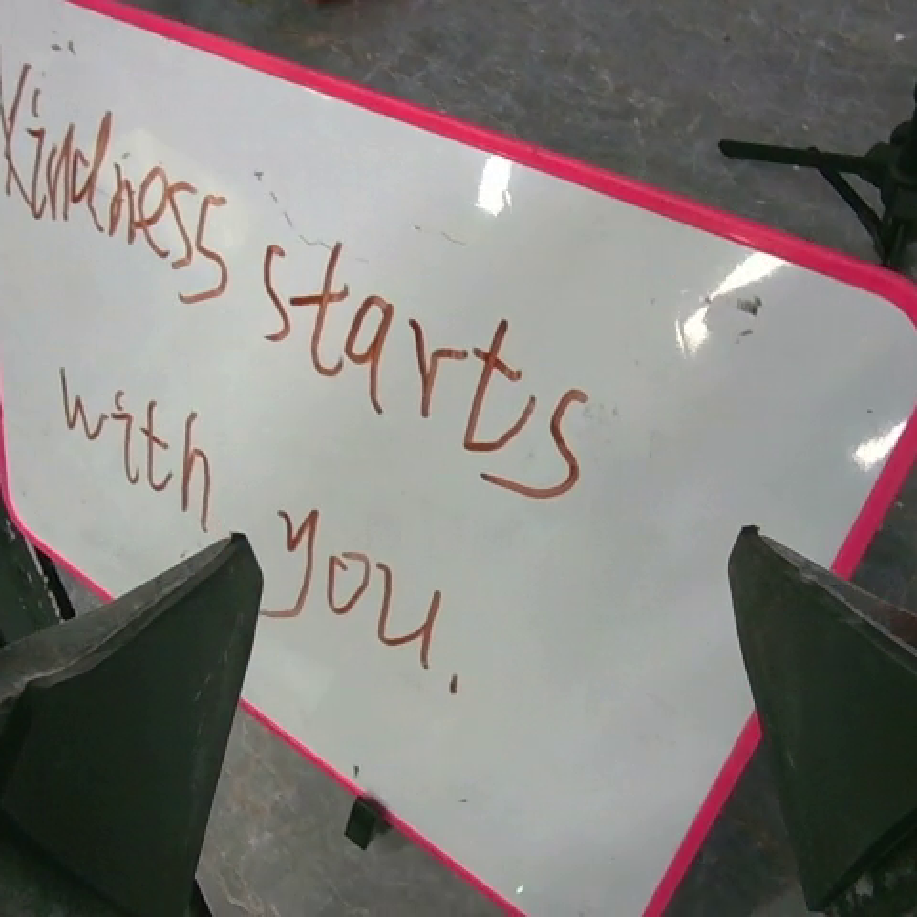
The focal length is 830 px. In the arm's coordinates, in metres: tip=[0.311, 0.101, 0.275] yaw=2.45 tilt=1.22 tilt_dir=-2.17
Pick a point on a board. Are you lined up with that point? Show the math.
Board: pixel (381, 344)
Where the gripper would land if it went straight down: (598, 640)
Offset right in the image ≈ -0.068 m
Offset up in the image ≈ 0.099 m
Image right, in the arm's axes = (cos(yaw), sin(yaw)) = (cos(2.45), sin(2.45)) = (-0.770, 0.638)
Image up, in the arm's axes = (-sin(yaw), cos(yaw)) = (-0.638, -0.770)
Move = offset right * image right + offset up * image up = -0.068 * (-0.770, 0.638) + 0.099 * (-0.638, -0.770) = (-0.011, -0.120) m
Target = tip + move = (0.311, 0.101) + (-0.011, -0.120) = (0.300, -0.019) m
Distance to move = sqrt((-0.011)^2 + (-0.120)^2) = 0.121 m
Lined up (within 0.02 m)? 0.121 >= 0.02, so no
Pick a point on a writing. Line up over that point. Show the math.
Writing: pixel (60, 170)
Where the gripper would land if it went straight down: (598, 640)
Offset right in the image ≈ -0.221 m
Offset up in the image ≈ 0.199 m
Image right, in the arm's axes = (cos(yaw), sin(yaw)) = (cos(2.45), sin(2.45)) = (-0.770, 0.638)
Image up, in the arm's axes = (-sin(yaw), cos(yaw)) = (-0.638, -0.770)
Move = offset right * image right + offset up * image up = -0.221 * (-0.770, 0.638) + 0.199 * (-0.638, -0.770) = (0.043, -0.294) m
Target = tip + move = (0.311, 0.101) + (0.043, -0.294) = (0.354, -0.193) m
Distance to move = sqrt(0.043^2 + (-0.294)^2) = 0.297 m
Lined up before the move (within 0.02 m)? 0.297 >= 0.02, so no
